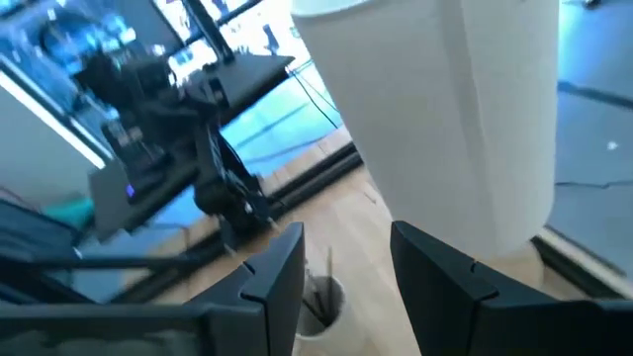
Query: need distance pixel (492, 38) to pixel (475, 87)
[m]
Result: ~0.025m.
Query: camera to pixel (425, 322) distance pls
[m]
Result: ~0.079m.
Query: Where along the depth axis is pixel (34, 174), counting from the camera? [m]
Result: ~2.988m.
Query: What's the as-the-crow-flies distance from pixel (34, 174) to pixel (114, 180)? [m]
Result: ~2.767m.
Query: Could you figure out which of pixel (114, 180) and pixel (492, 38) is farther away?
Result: Pixel (114, 180).
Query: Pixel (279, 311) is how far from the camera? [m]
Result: ~0.066m.
